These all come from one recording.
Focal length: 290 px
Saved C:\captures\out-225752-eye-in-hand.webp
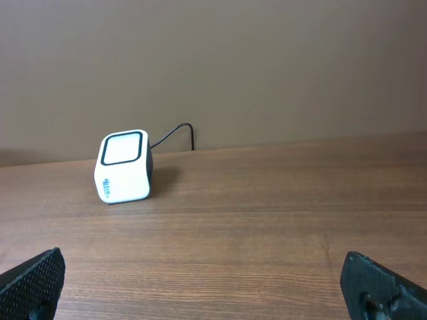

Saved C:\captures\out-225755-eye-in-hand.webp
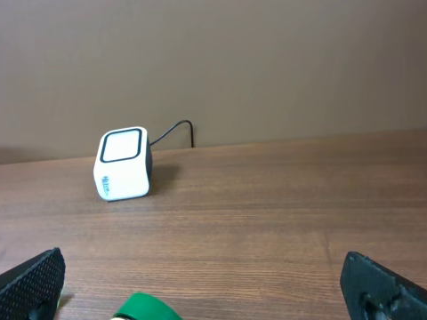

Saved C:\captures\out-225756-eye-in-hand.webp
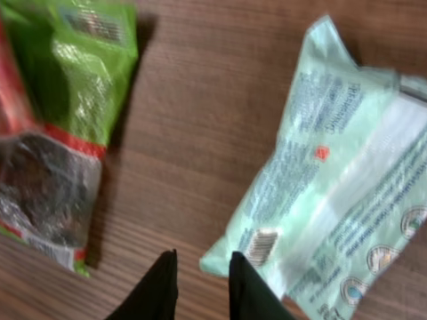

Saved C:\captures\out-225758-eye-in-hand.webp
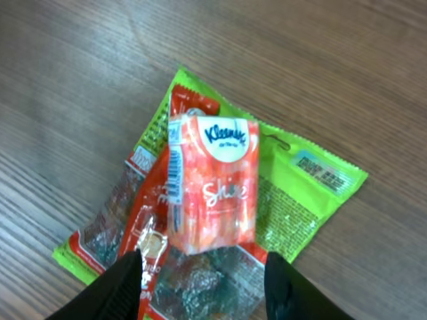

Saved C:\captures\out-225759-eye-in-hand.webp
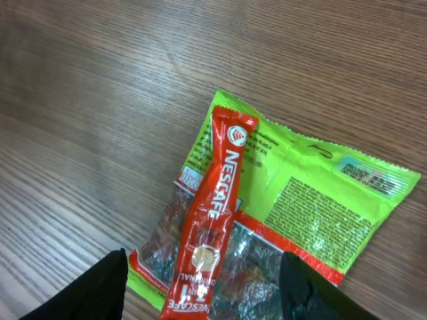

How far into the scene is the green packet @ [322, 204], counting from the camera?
19.5 cm.

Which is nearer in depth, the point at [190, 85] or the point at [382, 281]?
The closer one is the point at [382, 281].

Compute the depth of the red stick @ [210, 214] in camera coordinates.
About 18.7 cm.

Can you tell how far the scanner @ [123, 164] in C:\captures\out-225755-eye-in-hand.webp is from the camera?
The camera is 47.3 cm from the scanner @ [123, 164] in C:\captures\out-225755-eye-in-hand.webp.

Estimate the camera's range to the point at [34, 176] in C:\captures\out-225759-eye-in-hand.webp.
It's about 26.5 cm away.

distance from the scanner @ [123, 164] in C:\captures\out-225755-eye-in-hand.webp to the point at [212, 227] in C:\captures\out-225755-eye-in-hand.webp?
It's about 18.6 cm.

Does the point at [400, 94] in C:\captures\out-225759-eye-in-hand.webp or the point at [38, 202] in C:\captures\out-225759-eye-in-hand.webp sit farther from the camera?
The point at [38, 202] in C:\captures\out-225759-eye-in-hand.webp lies farther out.

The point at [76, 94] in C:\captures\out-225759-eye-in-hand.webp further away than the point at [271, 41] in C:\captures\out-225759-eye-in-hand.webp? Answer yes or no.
yes

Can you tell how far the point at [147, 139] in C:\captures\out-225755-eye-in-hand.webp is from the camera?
Its depth is about 52.1 cm.

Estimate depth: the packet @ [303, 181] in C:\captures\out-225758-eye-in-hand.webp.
Somewhere near 19.4 cm.

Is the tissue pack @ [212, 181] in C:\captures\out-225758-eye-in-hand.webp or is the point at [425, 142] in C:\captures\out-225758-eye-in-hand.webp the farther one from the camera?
The point at [425, 142] in C:\captures\out-225758-eye-in-hand.webp is more distant.

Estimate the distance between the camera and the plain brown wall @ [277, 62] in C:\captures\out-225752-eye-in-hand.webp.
Looks like 54.3 cm.

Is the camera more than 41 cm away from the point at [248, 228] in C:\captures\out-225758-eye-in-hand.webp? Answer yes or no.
no

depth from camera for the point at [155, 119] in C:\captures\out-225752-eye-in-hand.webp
About 62.5 cm.

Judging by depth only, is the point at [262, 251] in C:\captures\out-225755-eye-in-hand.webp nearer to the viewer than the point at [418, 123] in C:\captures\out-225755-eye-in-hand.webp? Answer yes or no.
yes

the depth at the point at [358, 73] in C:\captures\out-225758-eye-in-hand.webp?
19.9 cm, roughly.

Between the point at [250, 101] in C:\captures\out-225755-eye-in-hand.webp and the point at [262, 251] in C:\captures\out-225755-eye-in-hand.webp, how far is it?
Around 33.1 cm, point to point.

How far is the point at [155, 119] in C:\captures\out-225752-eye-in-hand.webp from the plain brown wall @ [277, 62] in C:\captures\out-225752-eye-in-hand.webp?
They're about 27.8 cm apart.

